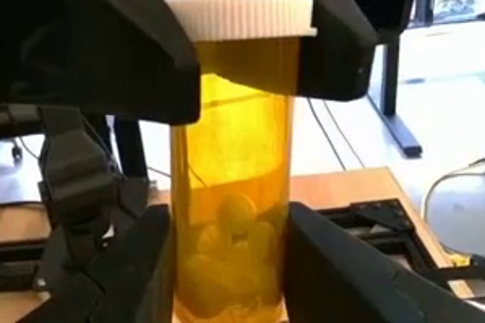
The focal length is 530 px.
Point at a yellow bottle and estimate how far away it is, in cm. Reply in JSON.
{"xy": [247, 26], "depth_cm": 8.4}
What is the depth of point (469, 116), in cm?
255.0
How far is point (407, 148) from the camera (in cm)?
234.9
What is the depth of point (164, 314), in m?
0.086
